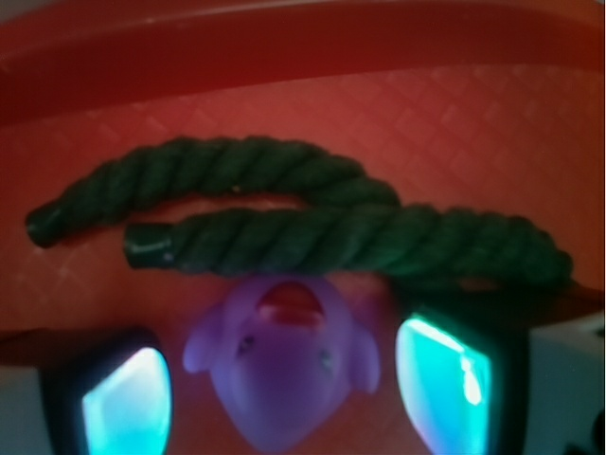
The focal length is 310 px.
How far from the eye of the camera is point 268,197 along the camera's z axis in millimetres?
70

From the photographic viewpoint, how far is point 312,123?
0.07 meters

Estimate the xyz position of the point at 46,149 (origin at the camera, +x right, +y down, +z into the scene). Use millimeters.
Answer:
(-58, -20, 71)

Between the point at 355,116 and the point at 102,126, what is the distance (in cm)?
5.9

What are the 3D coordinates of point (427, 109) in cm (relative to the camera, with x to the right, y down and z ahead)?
(3.3, -2.9, 7.3)

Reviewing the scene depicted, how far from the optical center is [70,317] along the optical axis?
0.228 ft

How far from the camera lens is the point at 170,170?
65 millimetres

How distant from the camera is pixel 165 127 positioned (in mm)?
71

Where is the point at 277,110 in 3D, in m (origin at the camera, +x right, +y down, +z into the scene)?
(-0.002, -0.028, 0.072)

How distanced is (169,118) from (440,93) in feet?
0.21

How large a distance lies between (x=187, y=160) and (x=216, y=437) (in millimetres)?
61

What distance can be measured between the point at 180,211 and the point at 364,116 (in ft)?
0.16

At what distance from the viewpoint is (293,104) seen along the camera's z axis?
7.2 cm

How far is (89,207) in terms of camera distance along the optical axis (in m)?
0.06

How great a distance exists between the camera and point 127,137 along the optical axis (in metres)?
0.07

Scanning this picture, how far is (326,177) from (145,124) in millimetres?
44

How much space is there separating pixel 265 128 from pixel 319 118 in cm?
1.3

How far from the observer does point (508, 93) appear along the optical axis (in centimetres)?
7.4
